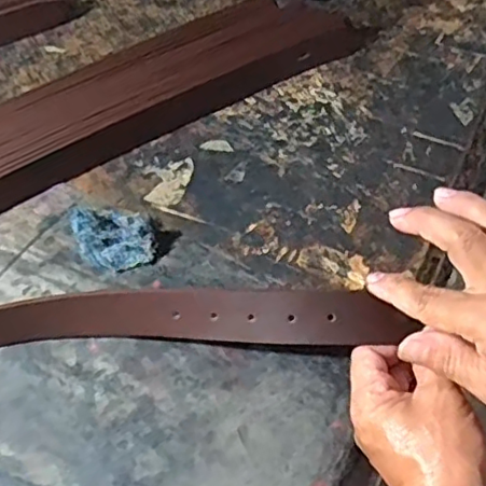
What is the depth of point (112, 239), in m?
0.468
